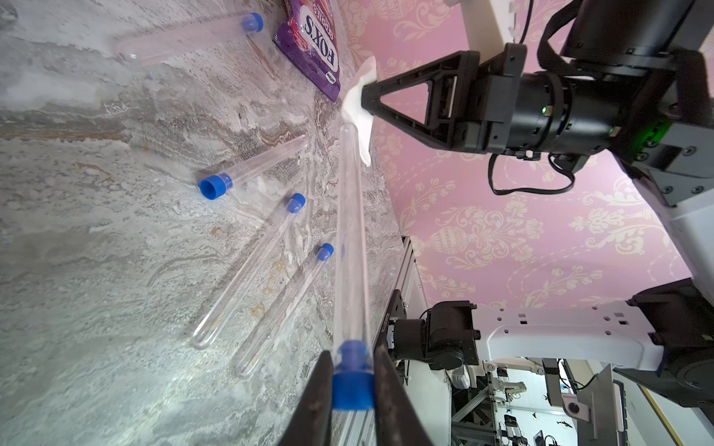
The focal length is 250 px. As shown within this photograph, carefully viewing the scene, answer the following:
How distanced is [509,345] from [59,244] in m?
0.453

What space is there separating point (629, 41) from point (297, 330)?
33.5 centimetres

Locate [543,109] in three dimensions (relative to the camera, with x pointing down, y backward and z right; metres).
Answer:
(-0.078, -0.190, 0.144)

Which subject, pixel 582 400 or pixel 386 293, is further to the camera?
pixel 582 400

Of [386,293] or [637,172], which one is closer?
[637,172]

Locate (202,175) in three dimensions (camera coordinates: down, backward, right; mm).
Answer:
(-31, -192, -116)

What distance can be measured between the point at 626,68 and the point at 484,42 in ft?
0.314

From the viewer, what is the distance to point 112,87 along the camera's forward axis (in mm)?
149

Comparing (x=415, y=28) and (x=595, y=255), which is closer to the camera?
(x=415, y=28)

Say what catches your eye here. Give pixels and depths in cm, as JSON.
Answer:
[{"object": "white wipe", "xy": [360, 116], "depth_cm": 21.1}]

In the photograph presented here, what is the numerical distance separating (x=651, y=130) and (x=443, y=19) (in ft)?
1.575

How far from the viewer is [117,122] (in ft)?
0.489

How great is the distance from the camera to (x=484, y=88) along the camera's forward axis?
0.171 meters

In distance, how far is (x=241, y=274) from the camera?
8.21 inches

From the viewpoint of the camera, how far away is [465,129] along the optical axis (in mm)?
180

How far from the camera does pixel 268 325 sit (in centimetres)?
22.4

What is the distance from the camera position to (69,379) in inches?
4.58

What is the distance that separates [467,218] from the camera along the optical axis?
65.8 centimetres
